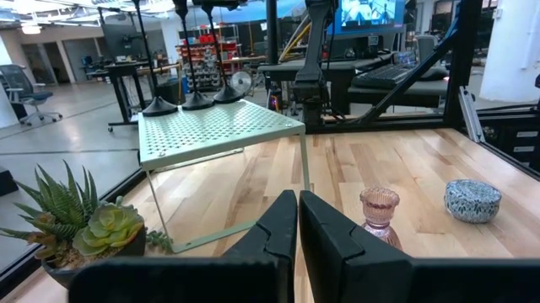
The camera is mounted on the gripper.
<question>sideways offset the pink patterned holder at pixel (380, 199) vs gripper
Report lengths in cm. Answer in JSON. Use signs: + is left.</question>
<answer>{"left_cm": -10.1}</answer>
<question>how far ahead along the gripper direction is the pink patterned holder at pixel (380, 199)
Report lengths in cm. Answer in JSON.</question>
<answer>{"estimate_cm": 15.4}</answer>
